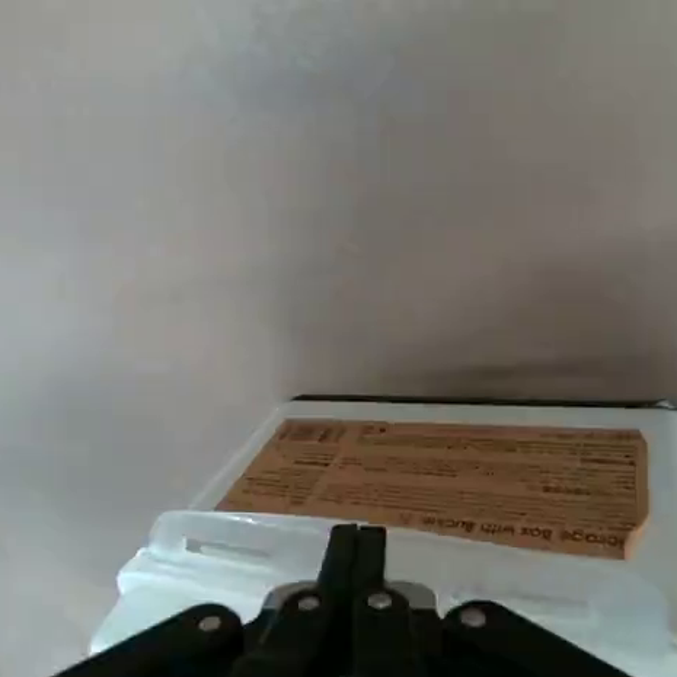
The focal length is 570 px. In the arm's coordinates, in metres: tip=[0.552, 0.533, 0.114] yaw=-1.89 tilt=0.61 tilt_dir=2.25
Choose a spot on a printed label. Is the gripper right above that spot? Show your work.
Printed label: at (463, 481)
Going straight down, the gripper lands at: (461, 345)
Offset right in the image ≈ 0.017 m
Offset up in the image ≈ -0.017 m
Image right, in the arm's axes = (cos(yaw), sin(yaw)) = (cos(-1.89), sin(-1.89)) = (-0.314, -0.949)
Image up, in the arm's axes = (-sin(yaw), cos(yaw)) = (0.949, -0.314)
Move = offset right * image right + offset up * image up = 0.017 * (-0.314, -0.949) + (-0.017) * (0.949, -0.314) = (-0.021, -0.011) m
Target = tip + move = (0.552, 0.533) + (-0.021, -0.011) = (0.531, 0.522) m
Length of the move = sqrt((-0.021)^2 + (-0.011)^2) = 0.024 m
Lined up (within 0.02 m)? 0.024 >= 0.02, so no
